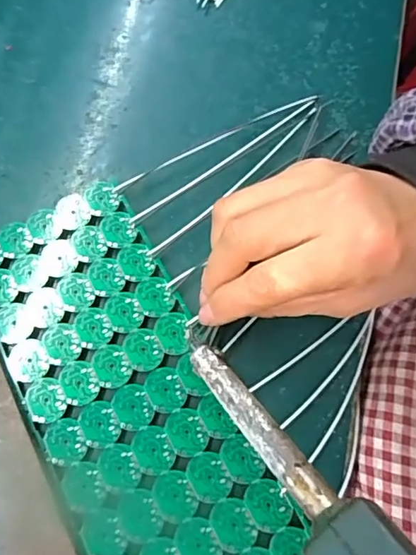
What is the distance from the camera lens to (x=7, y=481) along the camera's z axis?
0.737 ft

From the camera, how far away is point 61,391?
24.6 centimetres

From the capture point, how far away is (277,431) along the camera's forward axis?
0.646ft

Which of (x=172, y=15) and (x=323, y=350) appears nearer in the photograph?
(x=323, y=350)

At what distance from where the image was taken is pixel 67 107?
0.990ft

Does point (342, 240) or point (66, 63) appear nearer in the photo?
point (342, 240)

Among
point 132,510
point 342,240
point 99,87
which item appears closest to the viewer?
point 342,240

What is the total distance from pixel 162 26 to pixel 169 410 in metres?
0.251

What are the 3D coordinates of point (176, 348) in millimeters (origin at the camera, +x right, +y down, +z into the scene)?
(-18, 36, 260)

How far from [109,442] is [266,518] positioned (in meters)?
0.079

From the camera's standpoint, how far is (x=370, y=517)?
0.165 meters

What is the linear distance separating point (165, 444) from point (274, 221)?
0.391 feet

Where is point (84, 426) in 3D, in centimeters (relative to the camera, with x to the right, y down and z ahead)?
(-6.2, 7.3, 24.4)

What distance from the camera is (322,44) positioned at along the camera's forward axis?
1.086 feet

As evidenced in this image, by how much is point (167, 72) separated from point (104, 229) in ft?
0.400

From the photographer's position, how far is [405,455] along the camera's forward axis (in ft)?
1.051

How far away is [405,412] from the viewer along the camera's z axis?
32.6 cm

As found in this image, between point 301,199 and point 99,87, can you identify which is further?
point 99,87

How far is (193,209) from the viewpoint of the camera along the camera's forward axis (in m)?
0.291

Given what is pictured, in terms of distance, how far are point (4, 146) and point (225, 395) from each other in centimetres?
20.4

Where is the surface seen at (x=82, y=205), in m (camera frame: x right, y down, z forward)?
(-0.073, -0.043, 0.275)

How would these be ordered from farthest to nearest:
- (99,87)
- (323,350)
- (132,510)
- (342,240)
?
1. (99,87)
2. (323,350)
3. (132,510)
4. (342,240)

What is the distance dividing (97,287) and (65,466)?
8.9 centimetres
